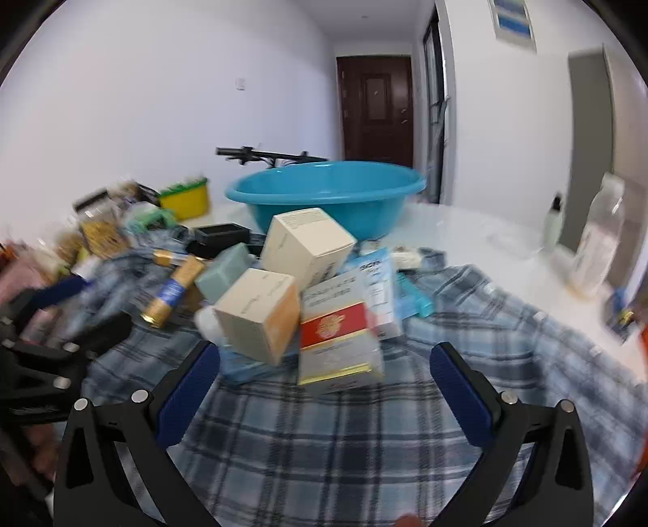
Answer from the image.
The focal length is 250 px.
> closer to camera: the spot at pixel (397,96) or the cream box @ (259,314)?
The cream box @ (259,314)
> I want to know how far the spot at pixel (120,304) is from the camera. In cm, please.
24.3 centimeters
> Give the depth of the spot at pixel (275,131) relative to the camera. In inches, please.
65.7 inches
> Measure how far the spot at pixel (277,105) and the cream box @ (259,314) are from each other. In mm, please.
1983 millimeters
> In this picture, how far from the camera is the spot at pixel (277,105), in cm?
160.4 centimeters
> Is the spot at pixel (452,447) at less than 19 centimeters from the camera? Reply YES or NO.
YES
